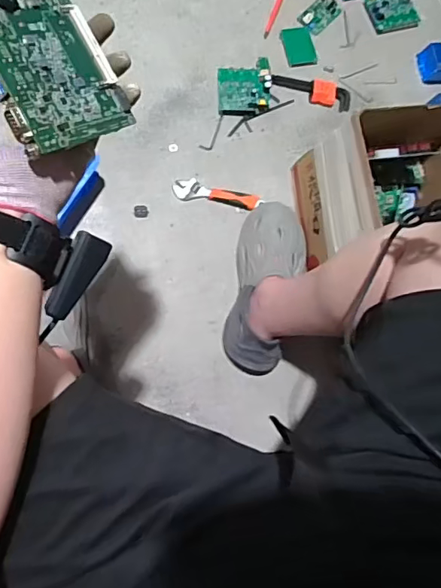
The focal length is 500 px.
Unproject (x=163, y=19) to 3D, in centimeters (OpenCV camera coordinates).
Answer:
(-12.2, -59.7, 99.9)

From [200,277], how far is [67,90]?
2.089ft

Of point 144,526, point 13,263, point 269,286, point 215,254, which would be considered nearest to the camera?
point 13,263

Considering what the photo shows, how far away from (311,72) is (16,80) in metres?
0.90

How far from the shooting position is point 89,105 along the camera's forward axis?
1.151 feet

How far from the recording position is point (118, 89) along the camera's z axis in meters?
0.37

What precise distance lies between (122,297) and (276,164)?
1.371 feet

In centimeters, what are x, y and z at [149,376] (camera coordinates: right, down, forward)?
(-13.4, 14.0, 92.7)

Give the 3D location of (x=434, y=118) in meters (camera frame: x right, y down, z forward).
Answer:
(0.334, -0.282, 0.810)

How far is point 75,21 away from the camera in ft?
1.17

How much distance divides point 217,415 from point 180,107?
604mm

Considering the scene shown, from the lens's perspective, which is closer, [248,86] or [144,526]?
[144,526]

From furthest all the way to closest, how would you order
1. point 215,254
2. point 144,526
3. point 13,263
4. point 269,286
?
point 215,254 > point 269,286 > point 144,526 > point 13,263

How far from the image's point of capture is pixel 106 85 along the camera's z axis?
0.37 m

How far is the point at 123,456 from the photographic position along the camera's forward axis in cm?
45.6

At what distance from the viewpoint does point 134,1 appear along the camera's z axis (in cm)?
98.3

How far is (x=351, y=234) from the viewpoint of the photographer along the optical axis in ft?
2.71

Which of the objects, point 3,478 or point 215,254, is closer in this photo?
point 3,478

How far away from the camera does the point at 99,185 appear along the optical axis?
95.0 centimetres

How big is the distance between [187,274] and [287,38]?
571 mm

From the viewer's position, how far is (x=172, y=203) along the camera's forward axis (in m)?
0.96

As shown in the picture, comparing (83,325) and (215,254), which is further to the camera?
(215,254)
